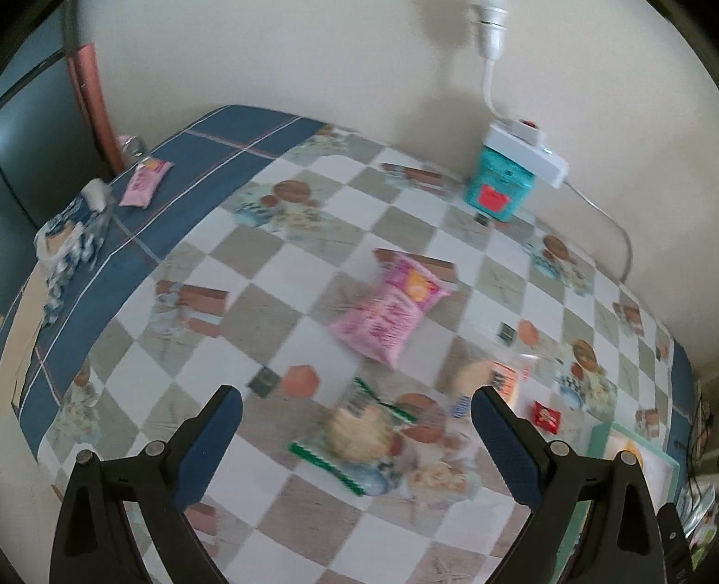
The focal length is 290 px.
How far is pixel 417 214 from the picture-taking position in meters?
0.349

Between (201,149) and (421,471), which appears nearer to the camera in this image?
(421,471)

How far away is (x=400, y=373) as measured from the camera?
241 mm

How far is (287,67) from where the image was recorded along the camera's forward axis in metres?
0.391

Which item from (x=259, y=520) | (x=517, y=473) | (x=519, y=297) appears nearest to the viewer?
(x=517, y=473)

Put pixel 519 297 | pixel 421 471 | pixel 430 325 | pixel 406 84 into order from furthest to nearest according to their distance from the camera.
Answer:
pixel 406 84 > pixel 519 297 > pixel 430 325 > pixel 421 471

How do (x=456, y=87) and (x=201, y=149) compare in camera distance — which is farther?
(x=201, y=149)

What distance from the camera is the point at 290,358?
23.6 centimetres

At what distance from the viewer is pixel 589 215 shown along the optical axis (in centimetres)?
33.0

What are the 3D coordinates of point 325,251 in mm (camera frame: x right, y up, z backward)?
(-36, 43, -299)

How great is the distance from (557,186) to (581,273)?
5.98 inches

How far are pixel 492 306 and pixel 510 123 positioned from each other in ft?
0.763

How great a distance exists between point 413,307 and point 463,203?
22.1cm

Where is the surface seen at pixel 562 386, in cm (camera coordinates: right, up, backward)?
(23.0, -10.2, -24.9)

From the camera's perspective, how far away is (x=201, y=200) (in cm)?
32.4

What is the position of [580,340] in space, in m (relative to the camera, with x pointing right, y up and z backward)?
(0.285, -0.057, -0.282)

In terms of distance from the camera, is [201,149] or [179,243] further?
[201,149]

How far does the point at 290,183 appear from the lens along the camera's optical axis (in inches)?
13.86

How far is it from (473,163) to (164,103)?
86.0cm

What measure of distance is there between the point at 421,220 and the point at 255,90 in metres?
0.450

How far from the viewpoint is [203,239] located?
291 millimetres

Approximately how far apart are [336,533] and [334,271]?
0.243 metres

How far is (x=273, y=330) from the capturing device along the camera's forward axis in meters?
0.248
